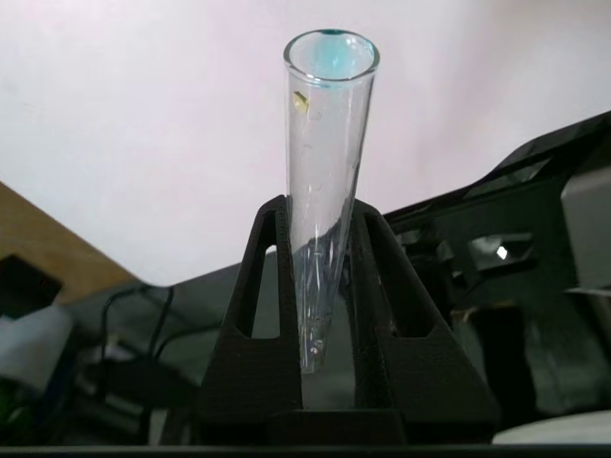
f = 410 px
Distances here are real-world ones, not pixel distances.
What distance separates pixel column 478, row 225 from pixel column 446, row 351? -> Around 32.6 cm
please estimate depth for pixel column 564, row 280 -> Around 41.8 cm
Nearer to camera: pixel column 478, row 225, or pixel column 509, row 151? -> Pixel column 509, row 151
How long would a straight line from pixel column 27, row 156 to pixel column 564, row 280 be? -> Around 53.1 cm
